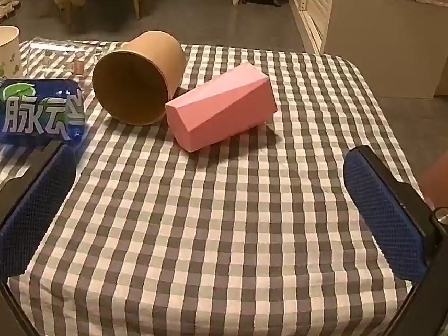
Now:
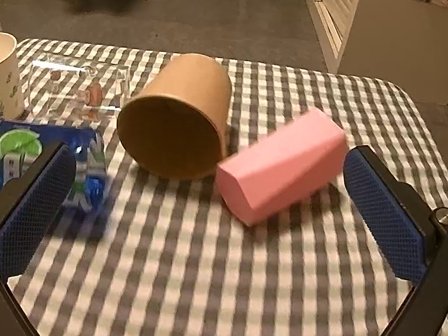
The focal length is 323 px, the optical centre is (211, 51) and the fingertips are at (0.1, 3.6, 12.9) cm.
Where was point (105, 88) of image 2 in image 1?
[86, 61]
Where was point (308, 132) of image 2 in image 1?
[237, 77]
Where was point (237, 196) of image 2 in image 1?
[179, 126]
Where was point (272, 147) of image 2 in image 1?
[207, 89]
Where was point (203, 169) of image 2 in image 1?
[158, 114]
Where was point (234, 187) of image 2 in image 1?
[176, 118]
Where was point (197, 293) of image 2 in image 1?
[146, 202]
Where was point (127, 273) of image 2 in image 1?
[93, 188]
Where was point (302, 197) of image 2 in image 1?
[238, 132]
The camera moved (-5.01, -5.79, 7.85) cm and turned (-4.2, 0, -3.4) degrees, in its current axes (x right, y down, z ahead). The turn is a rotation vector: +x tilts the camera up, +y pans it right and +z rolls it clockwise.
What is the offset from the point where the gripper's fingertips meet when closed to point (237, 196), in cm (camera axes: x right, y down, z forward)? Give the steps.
In image 1: (179, 126)
Lens distortion: too large to triangulate
Depth by eye: about 21.1 cm
Right of the camera: about 1.8 cm
Down from the camera: about 10.2 cm
Offset = (right, down, depth) - fingertips = (1.8, 10.2, 21.1) - (0.1, 3.6, 12.9) = (1.7, 6.6, 8.2) cm
Between the fingers? no
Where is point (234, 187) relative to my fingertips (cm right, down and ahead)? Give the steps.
In image 1: (176, 118)
Lens distortion: too large to triangulate
Depth by eye: about 20.8 cm
Right of the camera: about 1.6 cm
Down from the camera: about 9.3 cm
Offset = (right, down, depth) - fingertips = (1.6, 9.3, 20.8) - (0.1, 3.6, 12.9) = (1.5, 5.7, 7.9) cm
Between the fingers? no
